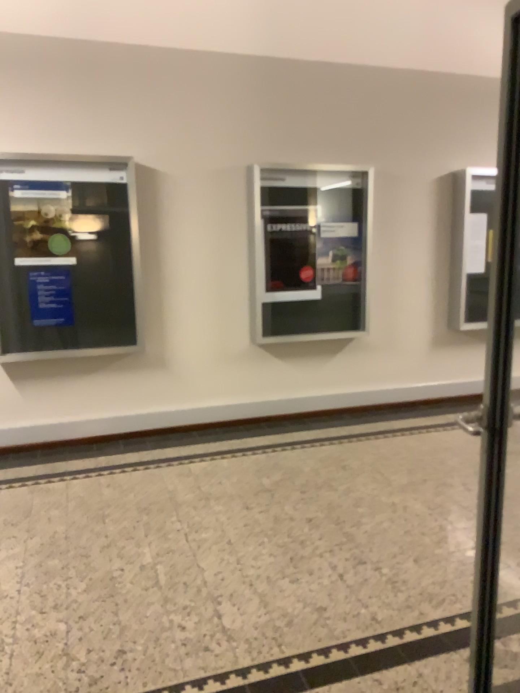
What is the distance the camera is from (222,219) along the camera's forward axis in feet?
15.4

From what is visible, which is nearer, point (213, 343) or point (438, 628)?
point (438, 628)

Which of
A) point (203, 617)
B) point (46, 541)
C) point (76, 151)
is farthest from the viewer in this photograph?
point (76, 151)

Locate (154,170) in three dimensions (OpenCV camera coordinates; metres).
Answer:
(-0.82, -1.33, 4.46)

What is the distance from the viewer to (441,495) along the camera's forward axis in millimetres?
3459

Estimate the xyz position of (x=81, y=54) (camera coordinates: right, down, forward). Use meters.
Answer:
(-1.31, -2.10, 4.17)

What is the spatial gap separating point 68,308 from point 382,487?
2.63m

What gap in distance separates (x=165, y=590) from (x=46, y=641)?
0.53m

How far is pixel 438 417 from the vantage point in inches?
194

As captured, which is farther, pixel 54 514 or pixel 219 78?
pixel 219 78

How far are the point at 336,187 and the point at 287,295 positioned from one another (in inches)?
40.3

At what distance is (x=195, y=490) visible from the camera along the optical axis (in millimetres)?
3613

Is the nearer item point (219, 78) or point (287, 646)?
point (287, 646)

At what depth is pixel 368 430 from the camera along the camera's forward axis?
4.70 metres

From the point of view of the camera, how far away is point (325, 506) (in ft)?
11.0

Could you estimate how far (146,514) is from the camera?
10.7 ft

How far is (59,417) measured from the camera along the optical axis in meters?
4.40

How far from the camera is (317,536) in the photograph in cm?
300

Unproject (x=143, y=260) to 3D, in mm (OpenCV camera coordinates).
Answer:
(-924, -634, 4527)

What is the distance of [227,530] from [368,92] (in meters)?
3.88

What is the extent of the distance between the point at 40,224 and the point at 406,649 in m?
3.60

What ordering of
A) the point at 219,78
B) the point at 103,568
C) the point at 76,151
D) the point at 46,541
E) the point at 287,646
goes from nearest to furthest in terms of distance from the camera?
1. the point at 287,646
2. the point at 103,568
3. the point at 46,541
4. the point at 76,151
5. the point at 219,78

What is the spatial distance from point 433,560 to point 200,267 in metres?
2.90
